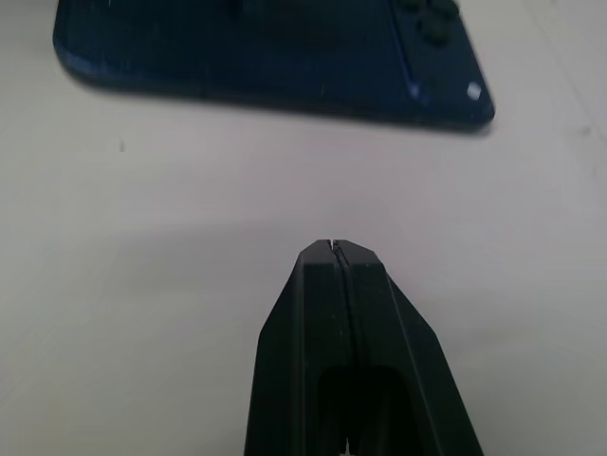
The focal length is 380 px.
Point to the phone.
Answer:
(265,52)

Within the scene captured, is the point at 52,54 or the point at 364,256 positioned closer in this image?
the point at 364,256

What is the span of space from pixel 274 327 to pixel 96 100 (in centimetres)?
10.2

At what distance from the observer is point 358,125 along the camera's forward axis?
15.3 centimetres

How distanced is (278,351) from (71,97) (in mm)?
110

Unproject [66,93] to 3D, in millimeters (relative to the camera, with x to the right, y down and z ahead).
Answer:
(-75, -43, 119)

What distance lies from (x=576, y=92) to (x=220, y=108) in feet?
0.71

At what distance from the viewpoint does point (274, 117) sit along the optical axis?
0.458ft

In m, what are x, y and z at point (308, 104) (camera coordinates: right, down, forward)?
(0.004, -0.048, 0.146)

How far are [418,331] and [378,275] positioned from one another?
0.01 meters

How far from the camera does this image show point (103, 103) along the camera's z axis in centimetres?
12.1

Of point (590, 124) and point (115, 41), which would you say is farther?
point (590, 124)

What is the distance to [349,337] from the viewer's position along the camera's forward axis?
2.41 inches

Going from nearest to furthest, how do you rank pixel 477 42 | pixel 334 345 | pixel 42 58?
1. pixel 334 345
2. pixel 42 58
3. pixel 477 42

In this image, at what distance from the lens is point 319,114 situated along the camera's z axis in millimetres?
148

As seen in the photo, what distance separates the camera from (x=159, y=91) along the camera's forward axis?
5.08 inches

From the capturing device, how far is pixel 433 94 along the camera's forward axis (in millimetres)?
165

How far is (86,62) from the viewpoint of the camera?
0.400ft
